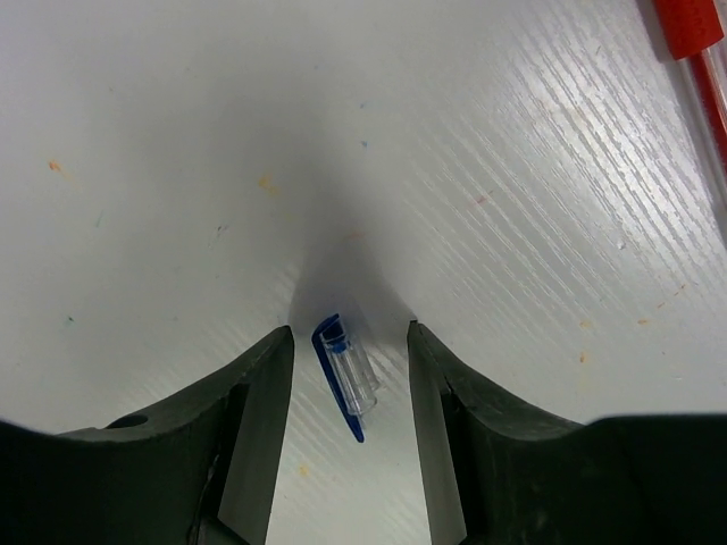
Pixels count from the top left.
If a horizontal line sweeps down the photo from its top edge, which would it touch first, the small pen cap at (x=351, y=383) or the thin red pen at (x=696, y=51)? the thin red pen
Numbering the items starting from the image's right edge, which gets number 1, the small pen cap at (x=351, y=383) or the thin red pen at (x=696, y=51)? the thin red pen
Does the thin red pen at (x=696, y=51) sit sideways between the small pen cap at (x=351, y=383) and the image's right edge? yes
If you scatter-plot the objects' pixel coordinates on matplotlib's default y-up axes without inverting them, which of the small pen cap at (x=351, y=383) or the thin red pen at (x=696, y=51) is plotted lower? the thin red pen
